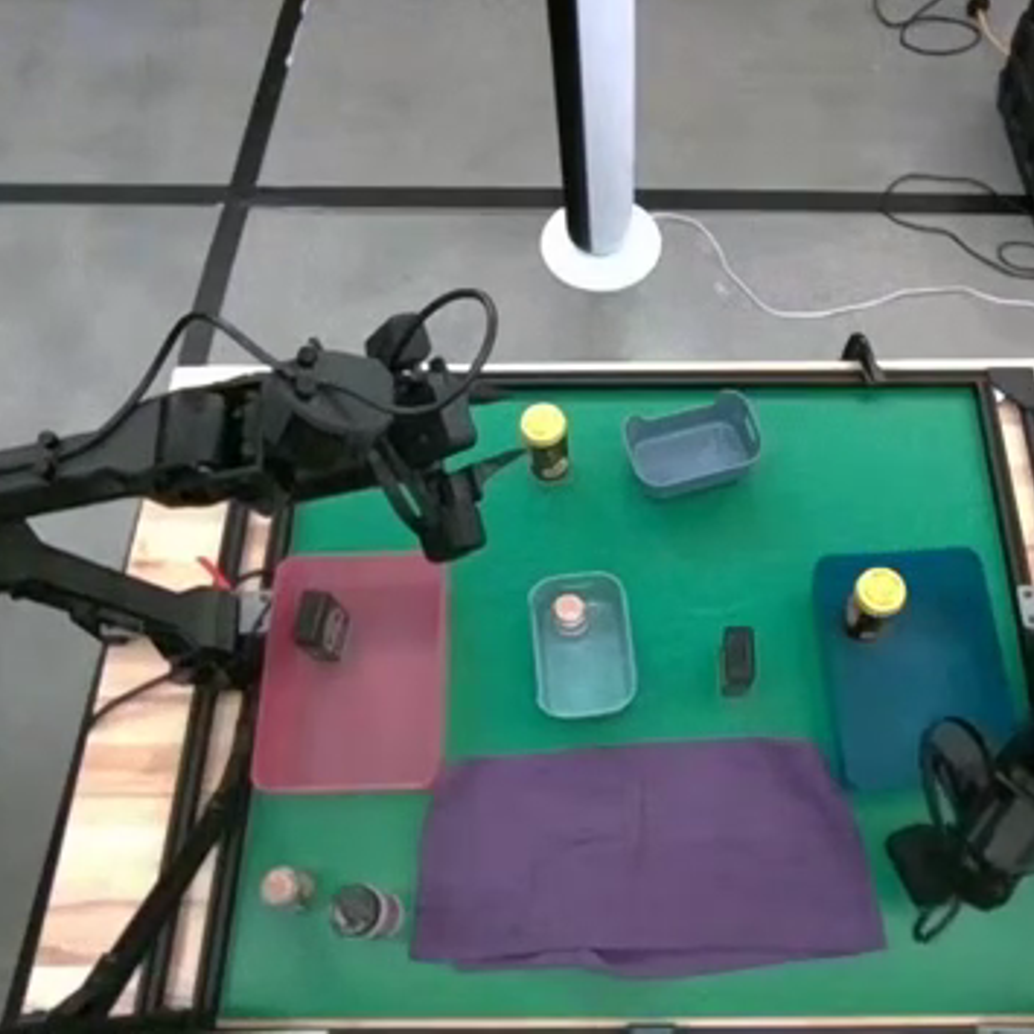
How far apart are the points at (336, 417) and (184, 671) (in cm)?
48.0
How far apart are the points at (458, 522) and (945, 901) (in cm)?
48.0
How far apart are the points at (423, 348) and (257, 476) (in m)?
0.167
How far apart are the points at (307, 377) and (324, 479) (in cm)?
9.2
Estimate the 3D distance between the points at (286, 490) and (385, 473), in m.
0.068
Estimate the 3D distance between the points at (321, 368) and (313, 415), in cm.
3.6
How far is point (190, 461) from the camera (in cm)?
59.2
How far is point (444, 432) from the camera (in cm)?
64.0
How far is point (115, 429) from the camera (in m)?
0.622
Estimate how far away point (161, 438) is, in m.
0.603
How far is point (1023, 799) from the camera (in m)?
0.642
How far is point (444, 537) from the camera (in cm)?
69.9
